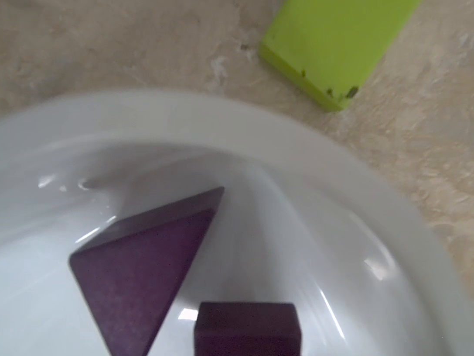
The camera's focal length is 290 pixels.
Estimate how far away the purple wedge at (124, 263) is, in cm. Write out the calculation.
True size ≈ 2.6 cm
Endpoints: (85, 244), (178, 290)
Size in the image = √((178 − 85)² + (290 − 244)²) = 104 px
Depth = focal length × true size ÷ size in the image = 290 × 2.6 ÷ 104 = 7.2 cm
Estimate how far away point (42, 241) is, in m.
0.100
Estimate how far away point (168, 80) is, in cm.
9.2
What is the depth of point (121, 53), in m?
0.090
